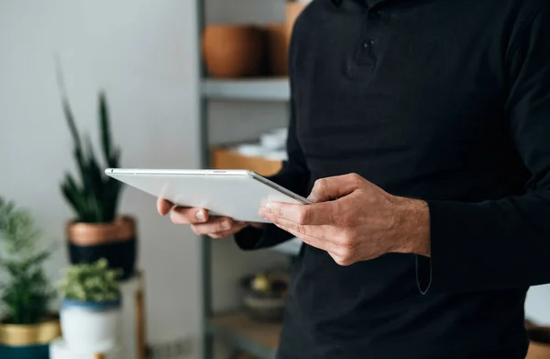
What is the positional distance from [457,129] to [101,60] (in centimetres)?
141

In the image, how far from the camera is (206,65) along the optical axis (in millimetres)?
2193

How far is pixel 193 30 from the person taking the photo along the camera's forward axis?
2.26 meters

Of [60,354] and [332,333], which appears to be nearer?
[332,333]

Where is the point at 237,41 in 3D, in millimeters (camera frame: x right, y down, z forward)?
(-105, -388, 2004)

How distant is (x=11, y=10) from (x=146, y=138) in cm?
53

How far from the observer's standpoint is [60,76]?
2.02 meters

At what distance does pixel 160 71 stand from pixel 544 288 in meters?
1.30

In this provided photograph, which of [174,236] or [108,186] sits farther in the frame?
[174,236]

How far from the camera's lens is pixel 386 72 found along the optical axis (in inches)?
39.4

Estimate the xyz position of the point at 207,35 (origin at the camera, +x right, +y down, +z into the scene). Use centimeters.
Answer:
(-20, -42, 209)

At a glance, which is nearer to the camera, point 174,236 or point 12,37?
point 12,37

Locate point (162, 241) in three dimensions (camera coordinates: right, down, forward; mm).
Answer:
(-359, 197, 2275)

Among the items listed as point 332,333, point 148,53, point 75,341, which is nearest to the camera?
point 332,333

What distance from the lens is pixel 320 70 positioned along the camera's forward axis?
113cm

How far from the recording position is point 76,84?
6.73 feet

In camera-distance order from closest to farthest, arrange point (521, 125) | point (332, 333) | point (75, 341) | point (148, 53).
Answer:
point (521, 125) < point (332, 333) < point (75, 341) < point (148, 53)

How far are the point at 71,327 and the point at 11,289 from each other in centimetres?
22

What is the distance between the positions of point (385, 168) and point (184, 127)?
4.47 feet

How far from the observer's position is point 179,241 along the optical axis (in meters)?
2.31

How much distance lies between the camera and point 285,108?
8.10 ft

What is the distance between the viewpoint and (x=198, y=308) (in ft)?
7.82

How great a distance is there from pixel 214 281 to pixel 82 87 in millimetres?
763
